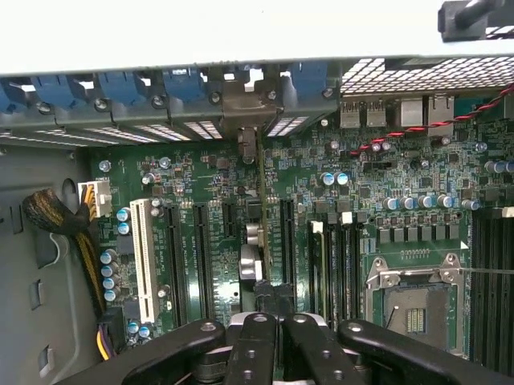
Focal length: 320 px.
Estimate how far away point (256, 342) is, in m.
0.089
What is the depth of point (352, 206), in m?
0.231
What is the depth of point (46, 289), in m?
0.178
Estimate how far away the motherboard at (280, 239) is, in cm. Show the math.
Physical size: about 27.6 cm
Edges: (101, 246), (472, 233)
Size in the image = sqrt((472 - 101)^2 + (246 - 233)^2) = 371 px
Distance from the camera = focal length * physical size / size in the image = 320 * 27.6 / 371 = 23.8 cm
